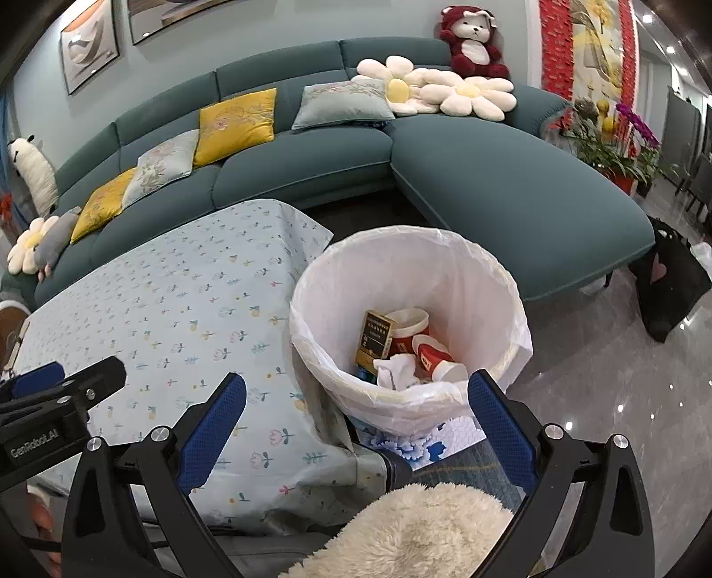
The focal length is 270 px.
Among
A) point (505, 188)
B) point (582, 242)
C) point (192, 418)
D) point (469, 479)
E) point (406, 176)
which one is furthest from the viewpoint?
point (406, 176)

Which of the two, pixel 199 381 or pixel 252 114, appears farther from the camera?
pixel 252 114

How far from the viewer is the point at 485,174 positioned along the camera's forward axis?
0.604 metres

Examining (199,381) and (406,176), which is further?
(406,176)

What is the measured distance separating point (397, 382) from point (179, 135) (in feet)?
4.948

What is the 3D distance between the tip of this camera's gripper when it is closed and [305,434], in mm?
136

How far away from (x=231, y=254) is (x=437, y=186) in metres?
0.534

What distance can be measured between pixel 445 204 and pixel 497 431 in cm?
64.8

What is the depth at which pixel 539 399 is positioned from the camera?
1.953 ft

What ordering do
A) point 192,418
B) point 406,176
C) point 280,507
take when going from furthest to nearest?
1. point 406,176
2. point 280,507
3. point 192,418

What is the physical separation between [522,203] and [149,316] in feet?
2.507

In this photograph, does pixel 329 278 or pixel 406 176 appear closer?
pixel 329 278

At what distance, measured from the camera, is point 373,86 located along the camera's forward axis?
100.2 cm

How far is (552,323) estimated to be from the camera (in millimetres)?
747

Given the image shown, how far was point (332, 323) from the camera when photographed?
37.9 cm

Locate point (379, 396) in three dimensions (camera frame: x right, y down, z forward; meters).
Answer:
(0.017, 0.078, 0.212)

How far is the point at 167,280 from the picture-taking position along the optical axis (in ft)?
1.334

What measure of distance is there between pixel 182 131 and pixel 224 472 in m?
1.573

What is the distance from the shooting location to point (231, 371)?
0.275 m

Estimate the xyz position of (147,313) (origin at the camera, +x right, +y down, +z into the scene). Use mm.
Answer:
(-347, 24, 357)

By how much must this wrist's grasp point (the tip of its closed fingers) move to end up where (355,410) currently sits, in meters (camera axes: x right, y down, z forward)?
(-0.003, 0.070, 0.122)

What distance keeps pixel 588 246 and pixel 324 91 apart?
1.187 m

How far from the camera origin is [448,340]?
0.428m

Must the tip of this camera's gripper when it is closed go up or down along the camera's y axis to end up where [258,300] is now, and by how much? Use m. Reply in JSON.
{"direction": "up", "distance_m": 0.035}

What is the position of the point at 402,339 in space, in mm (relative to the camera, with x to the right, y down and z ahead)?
(71, 64, 430)

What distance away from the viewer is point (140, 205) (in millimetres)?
862

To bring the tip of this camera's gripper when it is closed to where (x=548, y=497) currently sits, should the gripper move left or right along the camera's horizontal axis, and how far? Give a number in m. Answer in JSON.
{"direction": "right", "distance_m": 0.044}
